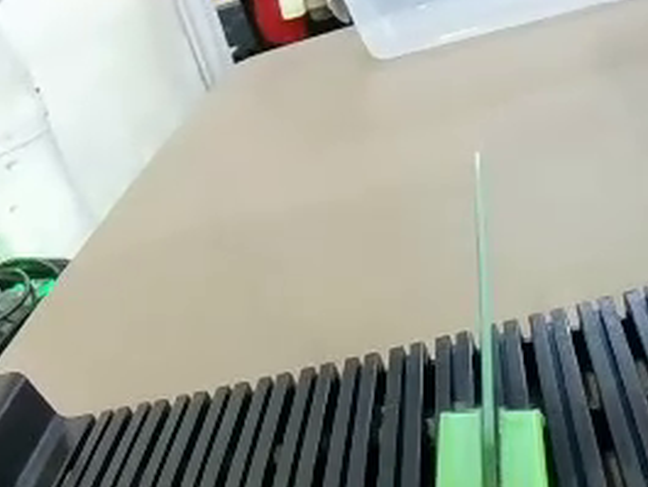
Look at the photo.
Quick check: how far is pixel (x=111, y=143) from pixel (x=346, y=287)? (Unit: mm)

About 1744 mm.

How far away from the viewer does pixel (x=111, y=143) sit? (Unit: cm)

About 204.3 cm.

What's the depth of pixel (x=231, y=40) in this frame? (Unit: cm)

About 271.9 cm.

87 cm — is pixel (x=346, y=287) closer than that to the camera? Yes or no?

Yes.

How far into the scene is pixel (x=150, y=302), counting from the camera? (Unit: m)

About 0.456 m.

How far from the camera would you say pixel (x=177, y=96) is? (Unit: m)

About 2.005 m.

